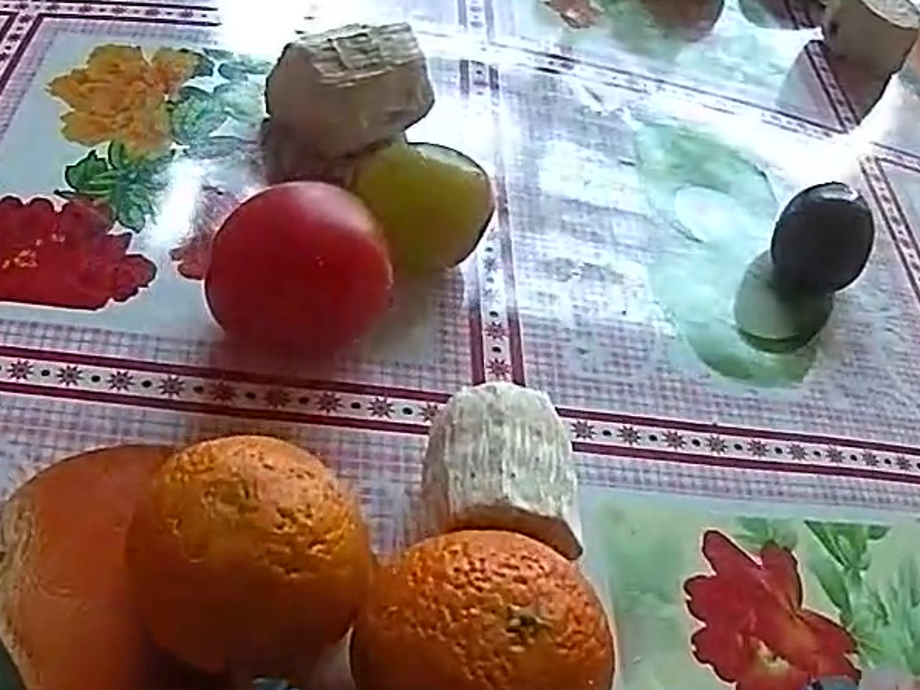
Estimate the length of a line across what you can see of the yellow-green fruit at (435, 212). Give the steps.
Real size ~ 2.7 cm
Endpoints: (394, 143), (463, 259)
Size in the image = sqrt((463 - 394)**2 + (259 - 143)**2) = 135 px
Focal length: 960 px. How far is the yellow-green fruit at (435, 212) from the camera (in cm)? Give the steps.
Distance from the camera = focal length * real size / size in the image = 960 * 2.7 / 135 = 19.2 cm
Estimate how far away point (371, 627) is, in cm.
12.3
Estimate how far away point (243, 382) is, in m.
0.164
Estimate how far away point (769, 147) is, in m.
0.259
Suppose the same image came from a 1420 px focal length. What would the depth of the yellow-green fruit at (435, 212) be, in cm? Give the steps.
Distance from the camera = focal length * real size / size in the image = 1420 * 2.7 / 135 = 28.4 cm
